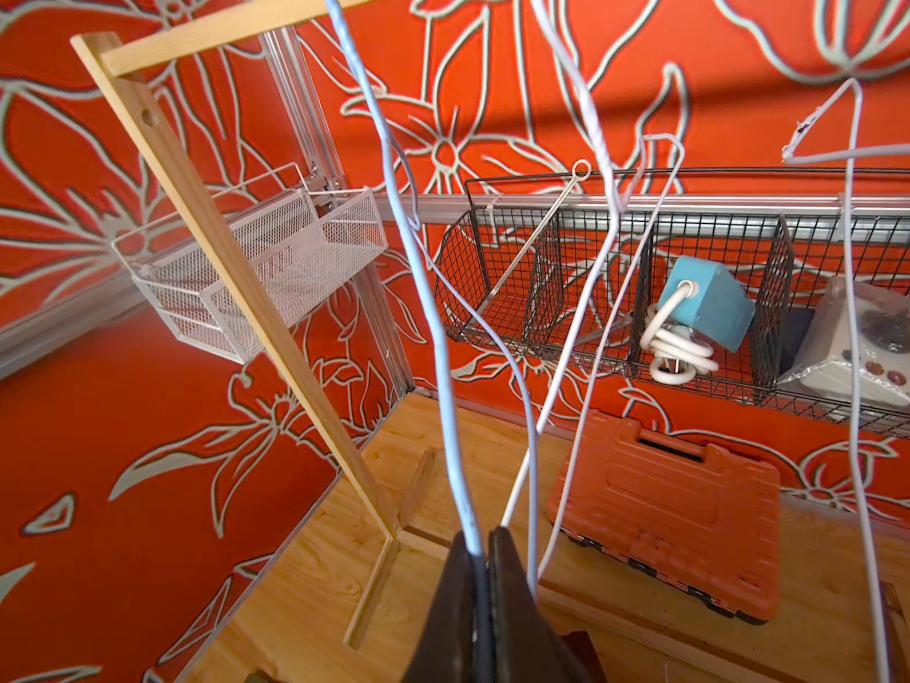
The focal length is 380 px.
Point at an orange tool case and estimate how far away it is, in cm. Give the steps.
Location: (676, 505)
Edges: (661, 580), (702, 446)
Size in pixels = √((702 − 661)² + (580 − 446)²) = 140 px
Real size ≈ 18.8 cm
Depth = focal length × real size ÷ size in pixels = 380 × 18.8 ÷ 140 = 51.0 cm
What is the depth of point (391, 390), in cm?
86.3
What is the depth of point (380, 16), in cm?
45.2
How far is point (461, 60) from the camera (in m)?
0.439
